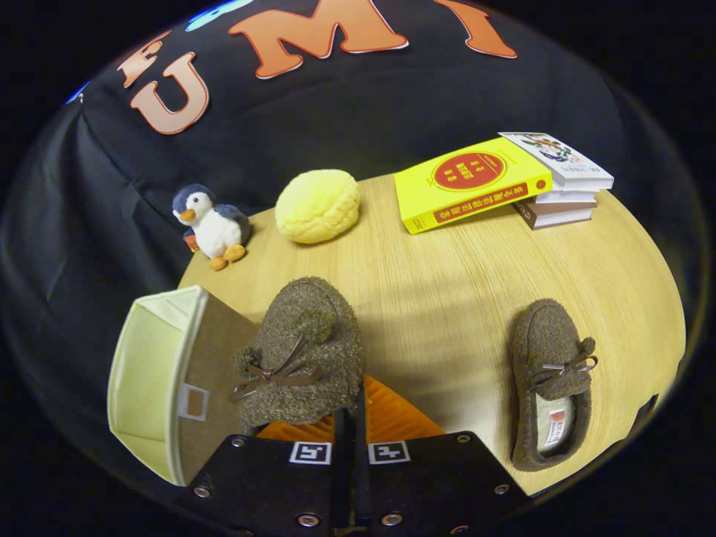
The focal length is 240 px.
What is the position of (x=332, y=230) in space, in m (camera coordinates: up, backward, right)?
(0.076, -0.424, -0.045)

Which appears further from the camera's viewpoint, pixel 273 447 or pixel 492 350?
pixel 492 350

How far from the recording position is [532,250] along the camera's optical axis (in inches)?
11.92

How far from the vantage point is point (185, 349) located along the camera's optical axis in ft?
0.550

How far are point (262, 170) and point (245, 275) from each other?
37.9 centimetres

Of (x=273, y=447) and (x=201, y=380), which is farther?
(x=201, y=380)

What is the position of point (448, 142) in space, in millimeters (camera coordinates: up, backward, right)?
(357, -496, 222)

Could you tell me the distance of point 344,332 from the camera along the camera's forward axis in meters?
0.136

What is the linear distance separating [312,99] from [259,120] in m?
0.152

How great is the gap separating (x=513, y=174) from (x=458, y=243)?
16.4 cm

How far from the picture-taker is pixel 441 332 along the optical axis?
28.0 centimetres

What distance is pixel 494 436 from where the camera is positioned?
169 millimetres

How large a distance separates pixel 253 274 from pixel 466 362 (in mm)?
425

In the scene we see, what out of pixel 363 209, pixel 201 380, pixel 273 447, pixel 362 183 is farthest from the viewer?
pixel 362 183

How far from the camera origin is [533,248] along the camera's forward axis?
30.3 centimetres

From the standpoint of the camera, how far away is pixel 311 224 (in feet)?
1.325

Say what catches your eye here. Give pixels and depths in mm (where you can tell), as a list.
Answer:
- wooden table [450, 276]: 326 mm
- fabric storage box [154, 380]

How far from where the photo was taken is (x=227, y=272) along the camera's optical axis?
50.4 cm
